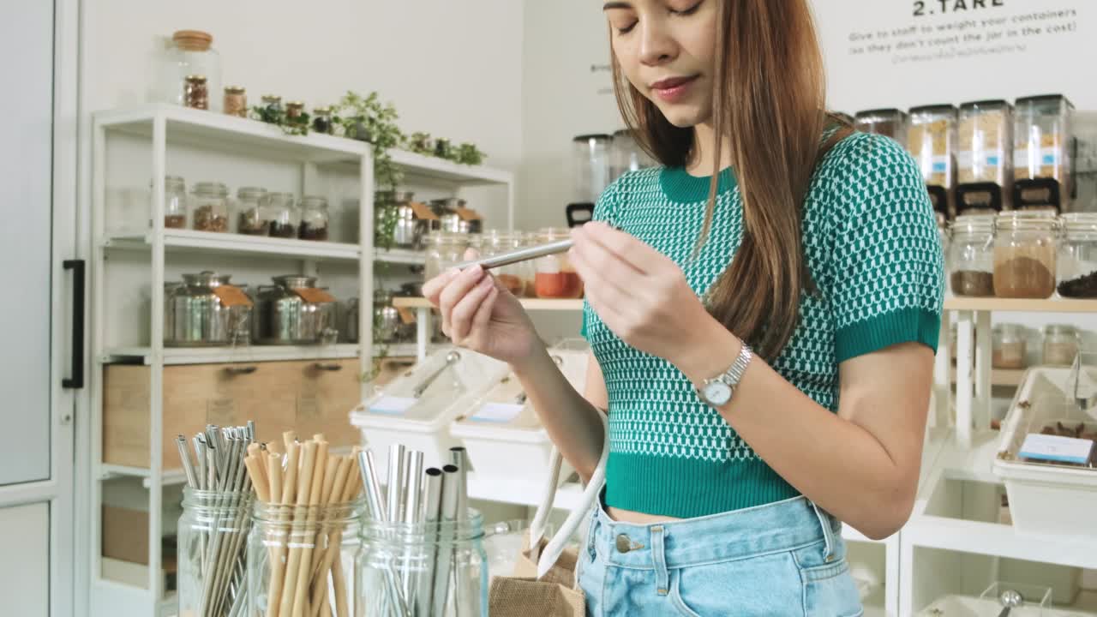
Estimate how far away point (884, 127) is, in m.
3.107
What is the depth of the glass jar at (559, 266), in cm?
249.8
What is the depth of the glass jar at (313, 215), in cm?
375.4
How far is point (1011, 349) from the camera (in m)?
3.492
